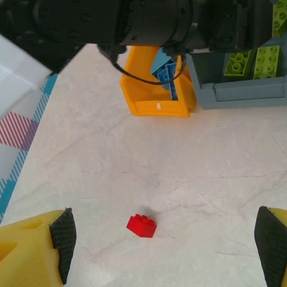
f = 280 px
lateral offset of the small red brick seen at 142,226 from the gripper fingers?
Left by 3cm
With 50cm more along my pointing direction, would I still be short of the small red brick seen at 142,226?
No
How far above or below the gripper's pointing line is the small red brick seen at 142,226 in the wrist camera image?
Down by 25cm
